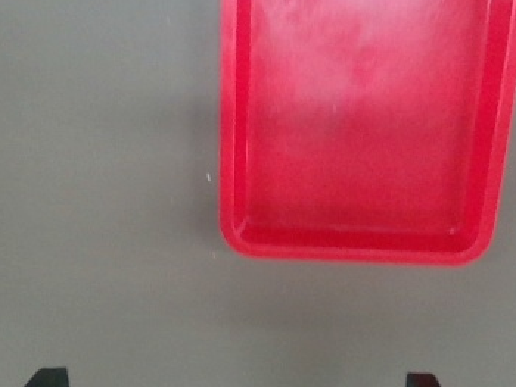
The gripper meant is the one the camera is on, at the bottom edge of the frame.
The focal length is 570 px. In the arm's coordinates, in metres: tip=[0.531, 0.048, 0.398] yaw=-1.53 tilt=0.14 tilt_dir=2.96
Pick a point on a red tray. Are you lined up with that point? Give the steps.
Red tray: at (376, 5)
Where the gripper would land: (278, 133)
Gap right in the image ≈ 0.092 m
Gap up in the image ≈ 0.117 m
Image right, in the arm's axes = (cos(yaw), sin(yaw)) = (cos(-1.53), sin(-1.53)) = (0.041, -0.999)
Image up, in the arm's axes = (-sin(yaw), cos(yaw)) = (0.999, 0.041)
Move = gap right × image right + gap up × image up = 0.092 × (0.041, -0.999) + 0.117 × (0.999, 0.041) = (0.121, -0.087) m
Target = tip + move = (0.531, 0.048) + (0.121, -0.087) = (0.652, -0.039) m
Length of the move = √(0.121² + (-0.087)²) = 0.149 m
Lined up (within 0.02 m)? 0.149 ≥ 0.02, so no
